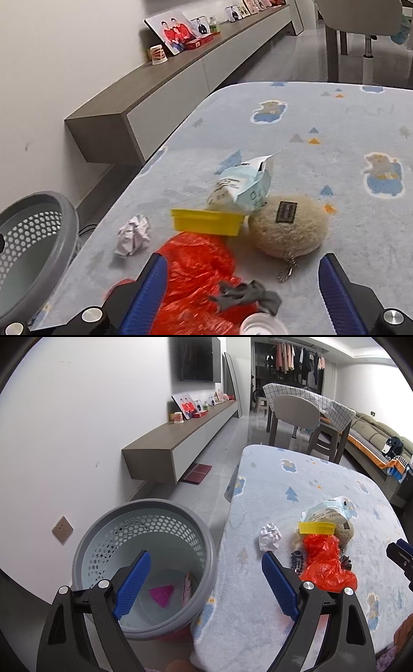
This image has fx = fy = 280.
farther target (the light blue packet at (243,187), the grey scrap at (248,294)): the light blue packet
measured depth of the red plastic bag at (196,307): 18.2 cm
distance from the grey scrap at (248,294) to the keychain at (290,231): 6.5 cm
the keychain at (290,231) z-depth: 22.9 cm
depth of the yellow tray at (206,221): 24.0 cm
